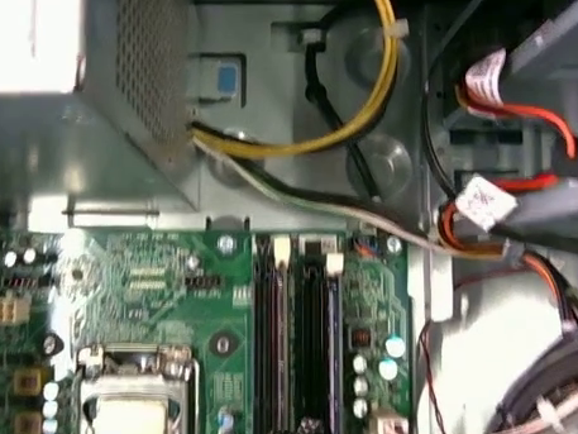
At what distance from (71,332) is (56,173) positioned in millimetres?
96

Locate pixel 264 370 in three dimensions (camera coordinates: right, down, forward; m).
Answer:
(-0.010, 0.065, 0.209)

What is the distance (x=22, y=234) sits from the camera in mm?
214

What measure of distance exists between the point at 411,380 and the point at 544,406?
0.206 ft

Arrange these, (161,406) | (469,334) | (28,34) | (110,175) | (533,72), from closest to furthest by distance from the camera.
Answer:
(28,34) < (110,175) < (533,72) < (161,406) < (469,334)

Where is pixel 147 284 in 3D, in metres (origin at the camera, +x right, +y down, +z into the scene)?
(-0.062, 0.029, 0.214)

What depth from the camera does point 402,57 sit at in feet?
0.798

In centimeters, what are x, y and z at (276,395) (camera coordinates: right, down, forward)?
(-0.5, 7.5, 20.7)

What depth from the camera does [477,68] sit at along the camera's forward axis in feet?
0.576

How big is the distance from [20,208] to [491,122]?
208mm

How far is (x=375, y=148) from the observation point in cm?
23.8

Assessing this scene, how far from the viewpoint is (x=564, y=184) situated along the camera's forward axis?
132mm

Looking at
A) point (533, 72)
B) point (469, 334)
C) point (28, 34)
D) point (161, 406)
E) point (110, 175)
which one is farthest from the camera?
point (469, 334)

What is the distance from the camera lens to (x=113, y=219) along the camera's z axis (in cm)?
22.1

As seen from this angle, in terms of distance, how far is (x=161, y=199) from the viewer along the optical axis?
0.191 metres

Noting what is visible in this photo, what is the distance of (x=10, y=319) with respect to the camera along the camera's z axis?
0.200 meters

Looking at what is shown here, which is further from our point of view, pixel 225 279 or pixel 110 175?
pixel 225 279

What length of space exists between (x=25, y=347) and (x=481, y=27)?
0.219 metres

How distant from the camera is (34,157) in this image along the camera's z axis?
12.1 cm

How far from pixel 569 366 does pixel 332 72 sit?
0.516 feet

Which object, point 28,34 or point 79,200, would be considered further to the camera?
point 79,200

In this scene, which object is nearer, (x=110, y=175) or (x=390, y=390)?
(x=110, y=175)

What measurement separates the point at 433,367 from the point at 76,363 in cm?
15.8
